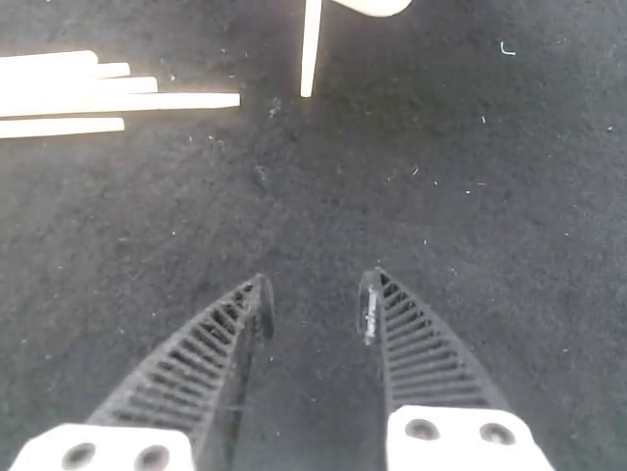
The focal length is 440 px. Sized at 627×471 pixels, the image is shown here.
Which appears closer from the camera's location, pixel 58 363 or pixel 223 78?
pixel 58 363

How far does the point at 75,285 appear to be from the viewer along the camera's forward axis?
88 millimetres

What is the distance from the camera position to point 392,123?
0.355 ft

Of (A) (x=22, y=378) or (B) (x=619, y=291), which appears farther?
(B) (x=619, y=291)

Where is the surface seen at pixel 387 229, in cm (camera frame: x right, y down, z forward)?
(1.8, 0.0, 10.1)

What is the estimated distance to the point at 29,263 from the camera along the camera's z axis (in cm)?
8.8

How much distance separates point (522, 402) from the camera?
0.311 ft

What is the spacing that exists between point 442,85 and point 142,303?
0.09 metres

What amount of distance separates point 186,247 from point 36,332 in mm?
32

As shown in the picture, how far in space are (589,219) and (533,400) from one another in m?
0.05

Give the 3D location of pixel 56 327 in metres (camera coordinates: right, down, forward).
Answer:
(-0.048, 0.019, 0.086)

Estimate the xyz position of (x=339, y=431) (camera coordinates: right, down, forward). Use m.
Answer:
(0.006, 0.040, 0.088)

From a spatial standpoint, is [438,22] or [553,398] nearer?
[553,398]

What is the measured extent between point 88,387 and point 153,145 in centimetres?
5.1

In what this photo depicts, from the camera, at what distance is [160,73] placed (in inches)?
4.05

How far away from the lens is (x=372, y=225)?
100mm

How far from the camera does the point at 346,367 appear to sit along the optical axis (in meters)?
0.09

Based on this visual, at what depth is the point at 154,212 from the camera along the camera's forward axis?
0.309 ft

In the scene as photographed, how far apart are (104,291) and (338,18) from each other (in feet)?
0.28

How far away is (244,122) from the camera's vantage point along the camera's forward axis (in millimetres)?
103

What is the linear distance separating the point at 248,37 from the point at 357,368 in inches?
3.18
